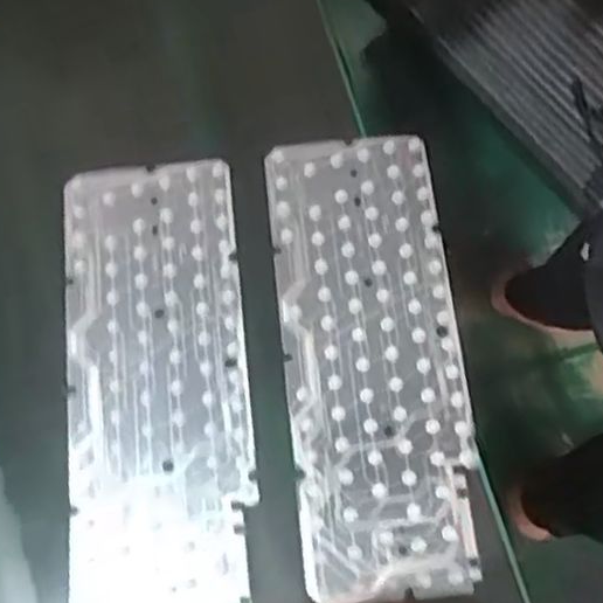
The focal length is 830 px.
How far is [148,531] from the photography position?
50.4 cm

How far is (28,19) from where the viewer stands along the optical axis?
0.68 m

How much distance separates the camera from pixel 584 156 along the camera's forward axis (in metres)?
1.13

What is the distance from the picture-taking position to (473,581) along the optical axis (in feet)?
1.62

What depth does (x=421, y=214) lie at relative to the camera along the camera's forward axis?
0.55 metres

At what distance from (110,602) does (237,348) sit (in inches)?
6.28

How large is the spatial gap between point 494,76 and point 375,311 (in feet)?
2.33

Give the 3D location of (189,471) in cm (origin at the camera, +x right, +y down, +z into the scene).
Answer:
(-6.6, 9.9, 51.2)

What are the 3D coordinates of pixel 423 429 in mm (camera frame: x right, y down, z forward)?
(74, 76, 516)

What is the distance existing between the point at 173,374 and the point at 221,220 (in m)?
0.10

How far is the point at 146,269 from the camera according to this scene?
54.2cm

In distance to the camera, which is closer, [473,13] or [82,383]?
[82,383]

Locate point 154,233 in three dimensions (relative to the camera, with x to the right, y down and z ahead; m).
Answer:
(-0.097, -0.046, 0.549)

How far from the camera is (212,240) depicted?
548 millimetres

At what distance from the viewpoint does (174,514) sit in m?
0.51

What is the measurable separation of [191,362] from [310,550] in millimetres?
131

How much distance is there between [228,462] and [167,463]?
0.04m

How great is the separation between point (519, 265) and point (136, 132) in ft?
2.62

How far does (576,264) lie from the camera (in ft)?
3.92
